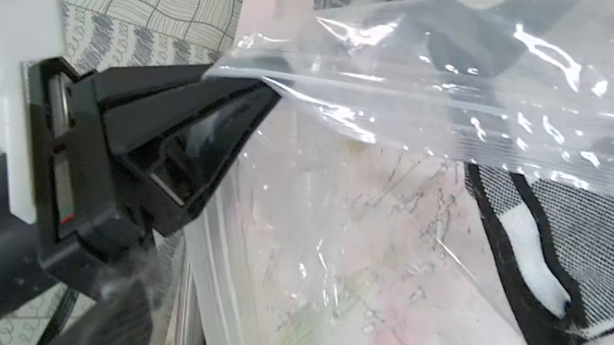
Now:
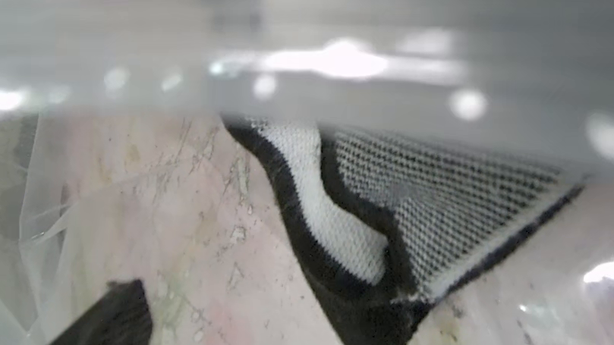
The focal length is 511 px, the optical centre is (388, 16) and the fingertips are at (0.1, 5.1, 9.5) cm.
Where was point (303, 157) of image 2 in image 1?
[526, 238]
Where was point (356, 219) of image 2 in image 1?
[557, 281]
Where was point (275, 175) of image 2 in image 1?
[501, 244]
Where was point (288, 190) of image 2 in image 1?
[508, 253]
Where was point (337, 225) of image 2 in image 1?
[543, 281]
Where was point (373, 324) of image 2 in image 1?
[556, 339]
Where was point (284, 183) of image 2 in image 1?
[505, 248]
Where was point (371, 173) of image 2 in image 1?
[576, 259]
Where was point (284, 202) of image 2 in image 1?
[505, 258]
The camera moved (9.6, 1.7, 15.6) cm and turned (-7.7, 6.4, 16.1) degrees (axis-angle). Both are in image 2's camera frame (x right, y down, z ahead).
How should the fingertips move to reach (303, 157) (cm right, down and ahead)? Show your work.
Same point in image 1: (526, 238)
Lens distortion: small
With the camera's turn undone = (526, 238) rotated by (7.7, -6.4, -16.1) degrees = (505, 121)
Parallax in x = 505 - 303 = 202 px
Pixels from centre = 505 - 388 = 117 px
Depth = (focal length * move right - pixels from centre * move ahead) / parallax = (511 * 9.6 - 117 * 15.6) / 202 = (4905.6 - 1825.2) / 202 = 3080.4 / 202 = 15.2 cm
Right of the camera ≈ -2.5 cm
Down from the camera ≈ 3.9 cm
From the fingertips = (right, down, depth) - fingertips = (-2.5, 3.9, 15.2) - (0.1, 5.1, 9.5) = (-2.6, -1.2, 5.7) cm
Between the fingers? no
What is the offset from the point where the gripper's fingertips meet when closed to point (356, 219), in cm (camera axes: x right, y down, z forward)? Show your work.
Same point in image 1: (557, 281)
Lens distortion: small
With the camera's turn undone = (557, 281) rotated by (7.7, -6.4, -16.1) degrees = (541, 149)
Parallax in x = 541 - 356 = 185 px
Pixels from centre = 541 - 388 = 153 px
Depth = (focal length * move right - pixels from centre * move ahead) / parallax = (511 * 9.6 - 153 * 15.6) / 185 = (4905.6 - 2386.8) / 185 = 2518.8 / 185 = 13.6 cm
Right of the camera ≈ -0.9 cm
Down from the camera ≈ 5.0 cm
From the fingertips = (right, down, depth) - fingertips = (-0.9, 5.0, 13.6) - (0.1, 5.1, 9.5) = (-1.0, -0.1, 4.1) cm
Between the fingers? no
